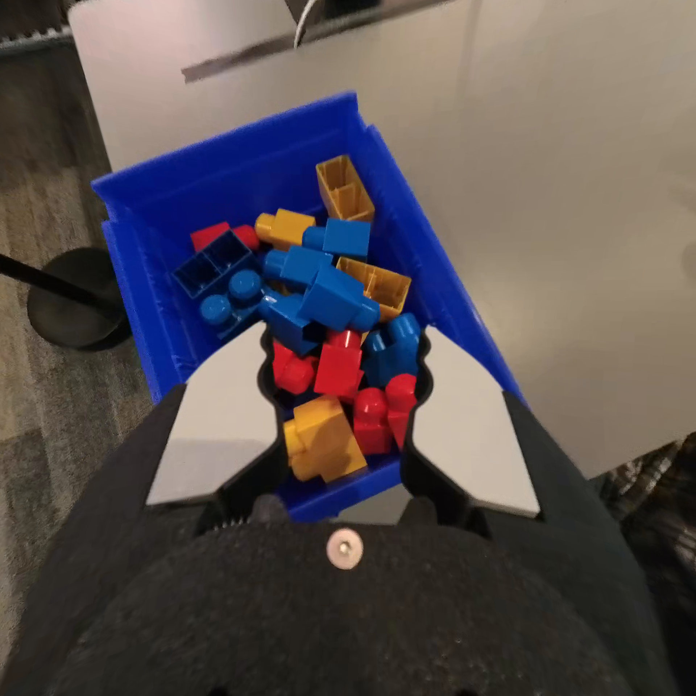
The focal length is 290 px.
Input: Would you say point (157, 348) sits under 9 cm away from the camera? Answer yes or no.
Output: No.
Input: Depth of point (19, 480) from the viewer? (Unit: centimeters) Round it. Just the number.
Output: 98
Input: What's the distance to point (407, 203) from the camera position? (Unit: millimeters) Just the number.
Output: 216
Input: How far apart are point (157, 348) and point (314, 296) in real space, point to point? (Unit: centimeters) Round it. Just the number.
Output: 11
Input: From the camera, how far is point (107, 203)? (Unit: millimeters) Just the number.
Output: 221
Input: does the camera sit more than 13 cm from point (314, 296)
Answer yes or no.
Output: Yes.
